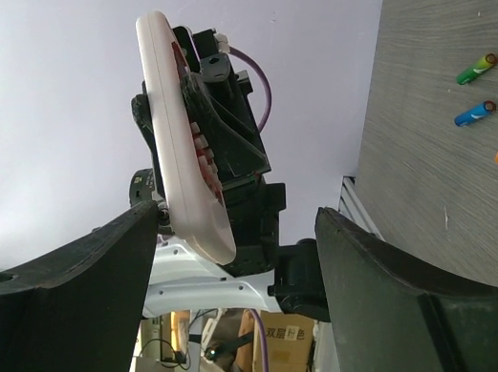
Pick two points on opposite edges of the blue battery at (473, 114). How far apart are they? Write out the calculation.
True size ≈ 3.9 cm
Edges: (455, 124), (495, 104)
Size in pixels = √((495 - 455)² + (124 - 104)²) = 45 px
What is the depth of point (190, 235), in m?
0.145
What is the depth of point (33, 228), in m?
0.841
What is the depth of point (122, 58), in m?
0.698
